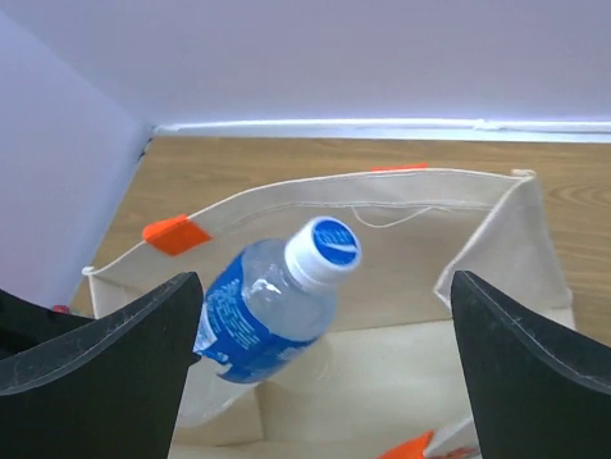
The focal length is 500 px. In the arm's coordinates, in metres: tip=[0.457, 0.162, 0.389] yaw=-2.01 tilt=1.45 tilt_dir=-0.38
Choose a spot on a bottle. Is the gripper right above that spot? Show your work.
Bottle: at (268, 308)
Where the gripper would land: (519, 443)
Error right in the image: about -0.066 m
Error up in the image: about 0.028 m
Image right, in the arm's axes = (cos(yaw), sin(yaw)) = (cos(-2.01), sin(-2.01)) = (-0.425, -0.905)
Image up, in the arm's axes = (-sin(yaw), cos(yaw)) = (0.905, -0.425)
Move = error right * image right + error up * image up = -0.066 * (-0.425, -0.905) + 0.028 * (0.905, -0.425) = (0.053, 0.048) m
Goal = tip + move = (0.457, 0.162) + (0.053, 0.048) = (0.510, 0.210) m
Length of the move = sqrt(0.053^2 + 0.048^2) = 0.072 m
Lined up (within 0.02 m)? 0.072 >= 0.02, so no
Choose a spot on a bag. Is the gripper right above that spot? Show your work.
Bag: at (368, 412)
Where the gripper would land: (519, 443)
Error right in the image: about -0.140 m
Error up in the image: about 0.038 m
Image right, in the arm's axes = (cos(yaw), sin(yaw)) = (cos(-2.01), sin(-2.01)) = (-0.425, -0.905)
Image up, in the arm's axes = (-sin(yaw), cos(yaw)) = (0.905, -0.425)
Move = error right * image right + error up * image up = -0.140 * (-0.425, -0.905) + 0.038 * (0.905, -0.425) = (0.094, 0.111) m
Goal = tip + move = (0.457, 0.162) + (0.094, 0.111) = (0.551, 0.273) m
Length of the move = sqrt(0.094^2 + 0.111^2) = 0.145 m
Lined up (within 0.02 m)? 0.145 >= 0.02, so no
